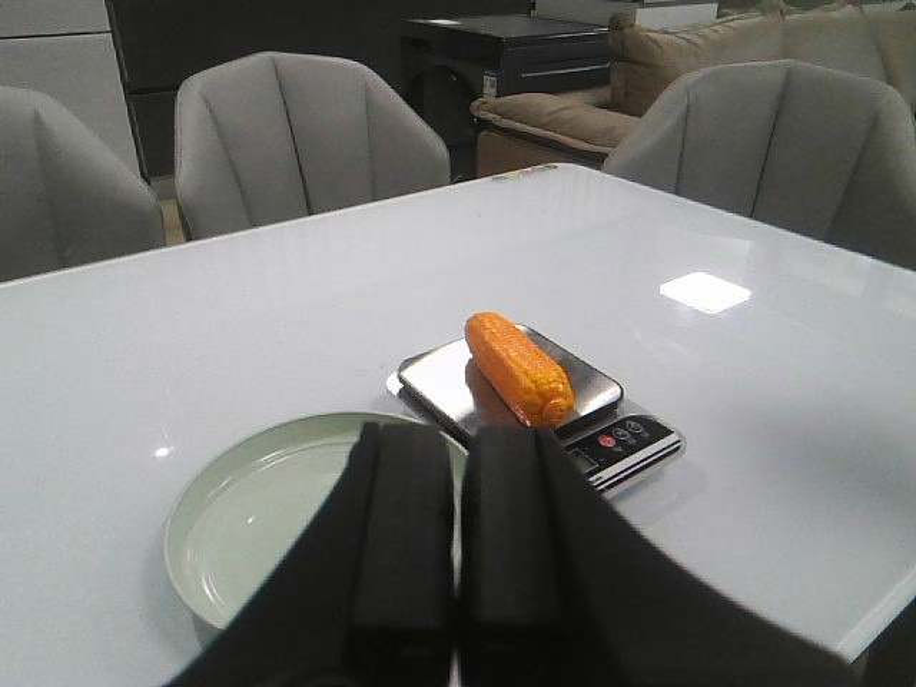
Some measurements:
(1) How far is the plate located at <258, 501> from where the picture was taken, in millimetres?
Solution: Its depth is about 466mm.
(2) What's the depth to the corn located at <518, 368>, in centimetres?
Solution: 49.5cm.
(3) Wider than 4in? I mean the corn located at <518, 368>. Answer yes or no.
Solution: no
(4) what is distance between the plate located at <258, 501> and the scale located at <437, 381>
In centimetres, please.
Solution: Roughly 15.7cm.
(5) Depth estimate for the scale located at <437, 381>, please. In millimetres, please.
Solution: The depth is 545mm.
